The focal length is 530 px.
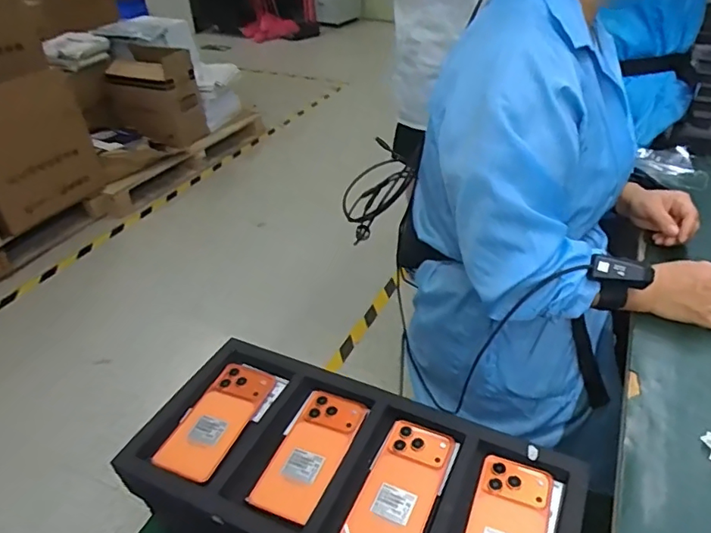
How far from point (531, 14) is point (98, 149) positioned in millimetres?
1959

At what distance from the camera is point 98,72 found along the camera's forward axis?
2.284 meters

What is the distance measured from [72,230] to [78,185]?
18.4cm

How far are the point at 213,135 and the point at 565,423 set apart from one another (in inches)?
89.40

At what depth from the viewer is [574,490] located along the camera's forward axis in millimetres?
548

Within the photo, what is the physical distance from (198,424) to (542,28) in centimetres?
62.5

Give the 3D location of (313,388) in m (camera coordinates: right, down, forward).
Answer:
(-0.054, 0.157, 0.680)

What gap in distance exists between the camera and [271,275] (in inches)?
89.32

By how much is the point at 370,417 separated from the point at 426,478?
0.099 metres

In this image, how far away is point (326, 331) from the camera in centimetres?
184.9

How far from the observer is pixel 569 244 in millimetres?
639

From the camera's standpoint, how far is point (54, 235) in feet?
6.715

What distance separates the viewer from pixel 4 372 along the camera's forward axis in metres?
1.538

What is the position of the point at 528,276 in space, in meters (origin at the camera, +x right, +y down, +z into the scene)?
(0.210, 0.013, 0.630)

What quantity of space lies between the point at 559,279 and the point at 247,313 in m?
1.673

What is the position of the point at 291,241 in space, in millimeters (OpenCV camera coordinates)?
(-281, -111, 2322)

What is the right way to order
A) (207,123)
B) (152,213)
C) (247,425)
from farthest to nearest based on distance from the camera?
(207,123) > (152,213) > (247,425)

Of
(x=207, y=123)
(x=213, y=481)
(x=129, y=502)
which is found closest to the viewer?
(x=213, y=481)

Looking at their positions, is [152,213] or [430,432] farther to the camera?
[152,213]

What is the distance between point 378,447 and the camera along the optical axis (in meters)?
0.607

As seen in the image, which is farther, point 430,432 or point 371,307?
point 371,307

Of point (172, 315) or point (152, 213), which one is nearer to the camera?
point (172, 315)

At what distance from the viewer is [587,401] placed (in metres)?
0.806
